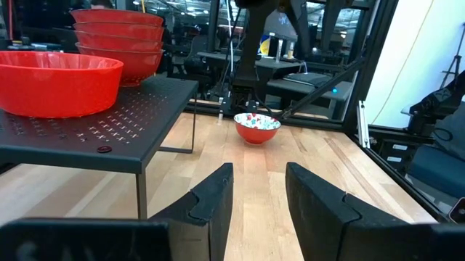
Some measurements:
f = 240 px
**Question:** For the gripper to line up with the mini bowl @ <97, 40>, what vertical move in the gripper's frame is needed? Measure in millimetres. Roughly is fine.
**Answer:** Up by 65 mm

**Question:** Say whether the arm needs to shift left or right to align with the mini bowl @ <97, 40>.
**Answer:** Left

**Question:** Distance from the jaw tips to the mini bowl @ <97, 40> along the approach axis? Measure in millimetres. Roughly is fine.
**Answer:** 242 mm

